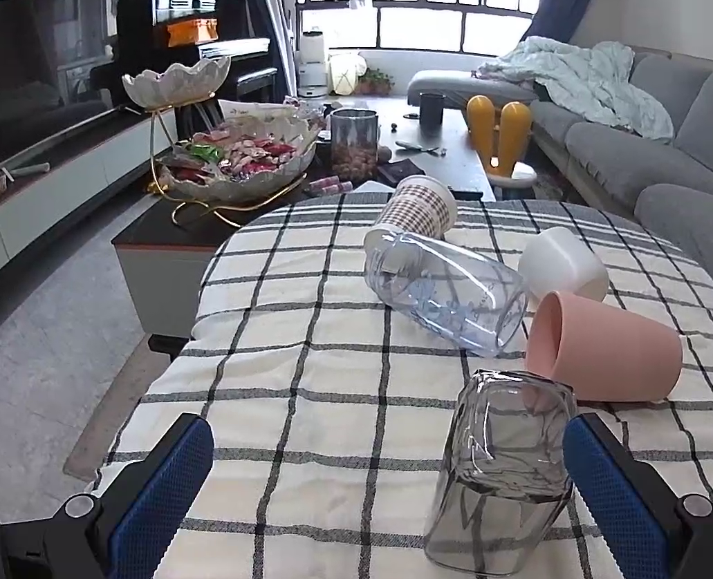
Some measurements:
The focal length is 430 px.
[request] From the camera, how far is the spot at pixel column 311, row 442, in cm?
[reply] 25.3 cm, roughly.
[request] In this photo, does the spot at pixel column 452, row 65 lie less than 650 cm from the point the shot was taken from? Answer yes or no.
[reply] Yes.
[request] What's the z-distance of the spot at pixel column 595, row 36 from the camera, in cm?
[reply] 253.3 cm, roughly.
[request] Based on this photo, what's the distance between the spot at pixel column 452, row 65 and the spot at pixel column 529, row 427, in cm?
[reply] Somewhere around 488.0 cm.
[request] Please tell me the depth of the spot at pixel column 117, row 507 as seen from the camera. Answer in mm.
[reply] Its depth is about 65 mm.
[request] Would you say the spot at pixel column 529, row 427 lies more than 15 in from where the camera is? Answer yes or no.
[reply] No.
